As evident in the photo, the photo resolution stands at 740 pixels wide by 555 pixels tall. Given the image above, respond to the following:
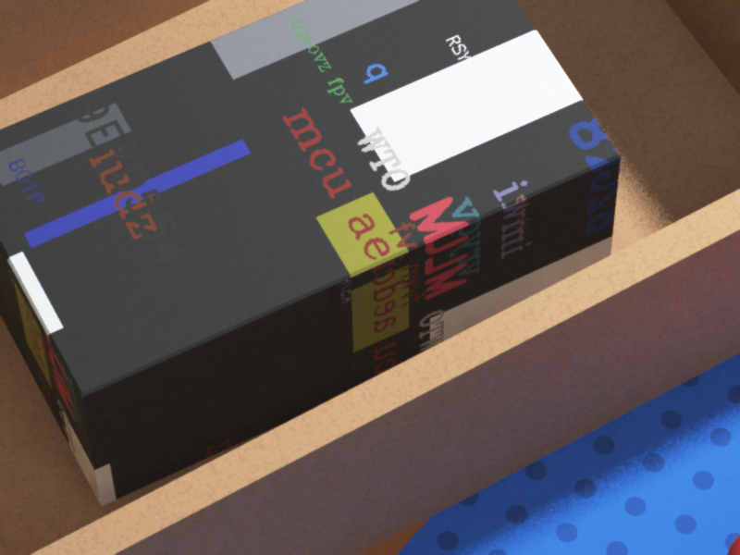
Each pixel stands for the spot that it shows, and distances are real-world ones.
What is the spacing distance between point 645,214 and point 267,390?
0.135 m

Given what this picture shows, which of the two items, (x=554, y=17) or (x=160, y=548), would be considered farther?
(x=554, y=17)

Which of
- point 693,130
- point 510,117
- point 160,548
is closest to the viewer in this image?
point 160,548

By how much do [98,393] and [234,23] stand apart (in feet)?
0.592

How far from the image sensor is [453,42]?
0.899m

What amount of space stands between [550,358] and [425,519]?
0.070 m

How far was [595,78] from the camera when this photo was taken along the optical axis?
38.24 inches

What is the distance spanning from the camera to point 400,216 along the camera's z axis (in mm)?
869

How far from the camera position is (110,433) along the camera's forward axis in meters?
0.865

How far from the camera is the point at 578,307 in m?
0.845

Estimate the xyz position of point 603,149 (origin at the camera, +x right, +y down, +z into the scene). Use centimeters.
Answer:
(6.5, -3.6, 87.9)

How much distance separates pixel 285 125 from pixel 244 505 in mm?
118

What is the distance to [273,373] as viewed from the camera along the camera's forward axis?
0.882m

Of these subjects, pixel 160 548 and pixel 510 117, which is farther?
pixel 510 117

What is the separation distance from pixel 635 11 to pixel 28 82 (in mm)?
190

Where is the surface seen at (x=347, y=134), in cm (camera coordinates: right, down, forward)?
(-0.6, -4.0, 88.3)

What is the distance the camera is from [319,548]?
874 millimetres

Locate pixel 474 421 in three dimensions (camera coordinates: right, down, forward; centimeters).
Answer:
(2.9, 3.9, 86.3)

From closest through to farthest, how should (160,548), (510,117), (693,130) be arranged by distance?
(160,548) < (510,117) < (693,130)

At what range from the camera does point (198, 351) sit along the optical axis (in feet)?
2.794

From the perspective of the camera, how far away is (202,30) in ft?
3.223

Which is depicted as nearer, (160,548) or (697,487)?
(160,548)

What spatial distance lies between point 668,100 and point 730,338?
91mm
